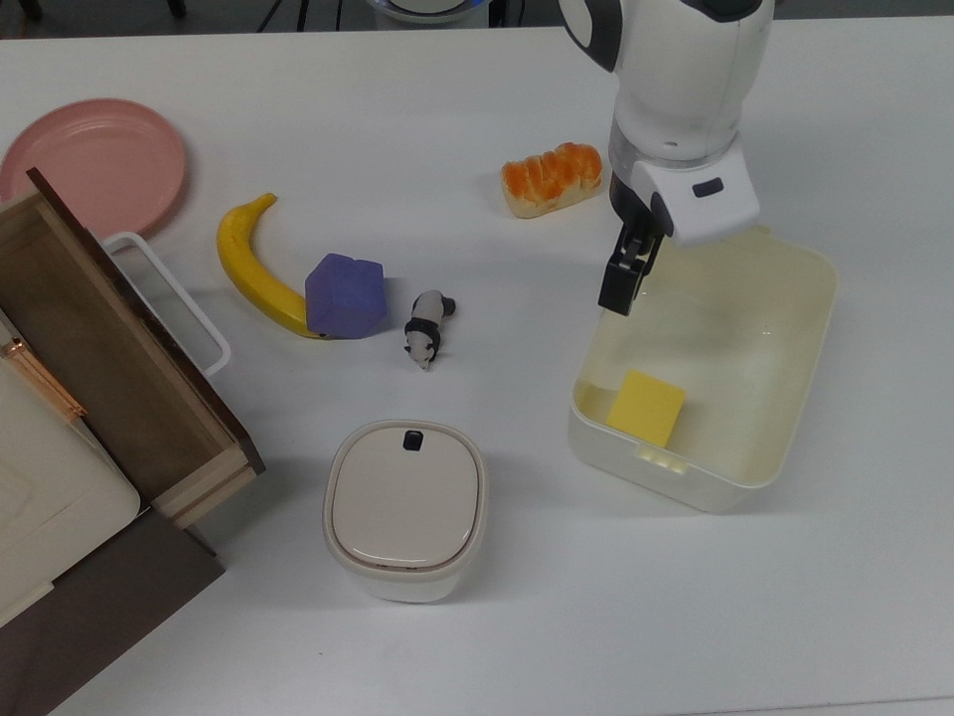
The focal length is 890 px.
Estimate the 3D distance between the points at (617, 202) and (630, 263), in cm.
4.9
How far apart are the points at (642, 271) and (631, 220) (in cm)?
6.4
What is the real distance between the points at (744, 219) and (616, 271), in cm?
12.4
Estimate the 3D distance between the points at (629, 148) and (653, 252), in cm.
13.7
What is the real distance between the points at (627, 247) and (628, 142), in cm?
11.9
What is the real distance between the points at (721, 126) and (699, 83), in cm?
6.2
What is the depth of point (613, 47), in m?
0.581
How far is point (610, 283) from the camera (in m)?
0.725
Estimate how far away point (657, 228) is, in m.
0.695
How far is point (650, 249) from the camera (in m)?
0.744
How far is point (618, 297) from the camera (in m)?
0.747
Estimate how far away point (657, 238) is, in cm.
73.1
